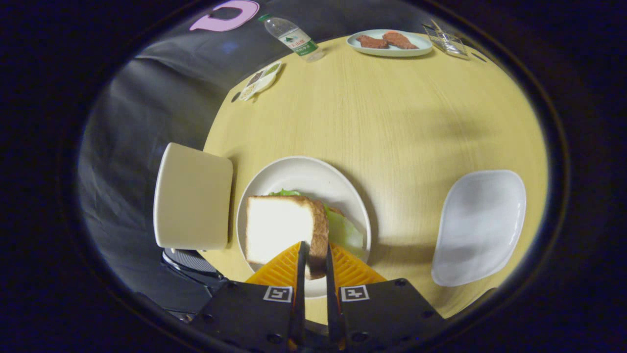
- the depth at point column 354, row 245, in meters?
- The depth is 0.150 meters.
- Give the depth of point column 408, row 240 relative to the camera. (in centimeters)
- It's about 14.6 centimeters away.
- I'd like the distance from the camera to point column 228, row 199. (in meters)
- The camera is 0.301 meters from point column 228, row 199.
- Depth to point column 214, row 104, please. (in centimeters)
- Roughly 63.0 centimeters from the viewpoint.
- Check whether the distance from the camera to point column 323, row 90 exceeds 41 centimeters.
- nope
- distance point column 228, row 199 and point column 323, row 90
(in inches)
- It comes to 12.3 inches.
